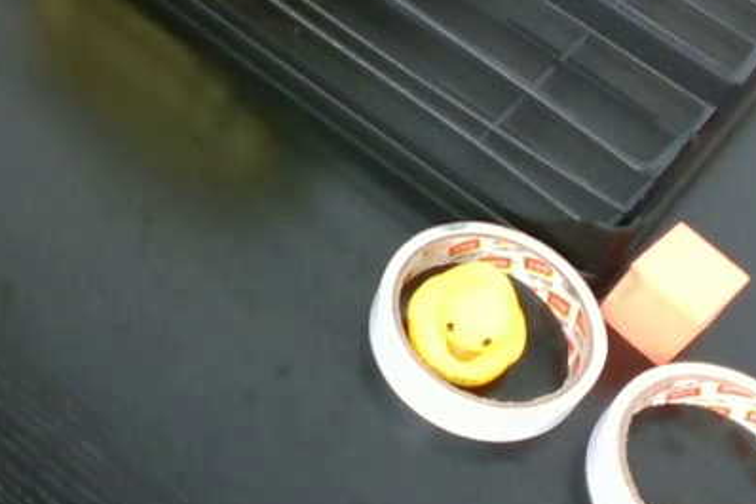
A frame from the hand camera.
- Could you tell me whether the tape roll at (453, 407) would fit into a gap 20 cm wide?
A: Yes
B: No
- A: Yes
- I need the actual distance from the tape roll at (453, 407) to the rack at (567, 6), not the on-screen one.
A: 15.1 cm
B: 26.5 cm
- A: 15.1 cm
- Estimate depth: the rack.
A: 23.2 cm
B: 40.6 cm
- B: 40.6 cm
